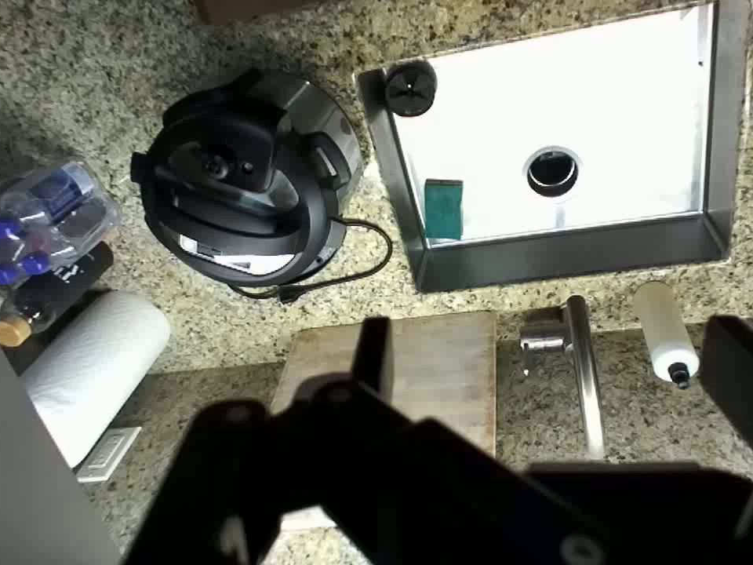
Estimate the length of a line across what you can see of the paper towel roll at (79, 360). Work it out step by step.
True size ~ 14.6 cm
Opposite edges: (53, 341), (127, 397)
Size in the image = sqrt((127 - 53)**2 + (397 - 341)**2) = 93 px
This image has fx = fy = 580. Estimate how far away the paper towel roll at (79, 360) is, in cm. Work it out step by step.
Depth = focal length * true size / size in the image = 580 * 14.6 / 93 = 91.1 cm
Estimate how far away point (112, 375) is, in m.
0.944
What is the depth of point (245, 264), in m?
0.713
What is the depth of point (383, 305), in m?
1.069
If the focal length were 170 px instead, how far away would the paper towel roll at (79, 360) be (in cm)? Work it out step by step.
Depth = focal length * true size / size in the image = 170 * 14.6 / 93 = 26.7 cm
